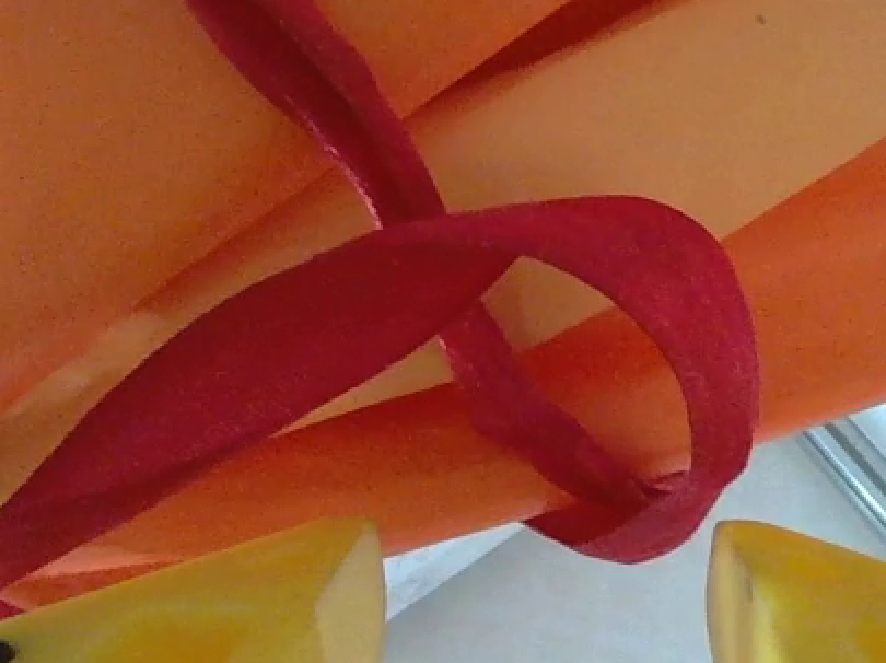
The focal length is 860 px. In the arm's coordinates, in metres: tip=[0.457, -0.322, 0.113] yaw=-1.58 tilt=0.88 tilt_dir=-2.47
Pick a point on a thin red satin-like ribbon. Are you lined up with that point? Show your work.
Thin red satin-like ribbon: at (307, 333)
Spot straight below the gripper: (419, 383)
Error right in the picture ≈ -0.007 m
Error up in the picture ≈ 0.021 m
Picture right, in the arm's axes = (cos(yaw), sin(yaw)) = (cos(-1.58), sin(-1.58)) = (-0.009, -1.000)
Picture up, in the arm's axes = (-sin(yaw), cos(yaw)) = (1.000, -0.009)
Move = error right · picture right + error up · picture up = -0.007 · (-0.009, -1.000) + 0.021 · (1.000, -0.009) = (0.021, 0.007) m
New position = tip + move = (0.457, -0.322) + (0.021, 0.007) = (0.478, -0.315) m
Length of the move = √(0.021² + 0.007²) = 0.022 m
Lined up (within 0.02 m)? 0.022 ≥ 0.02, so no
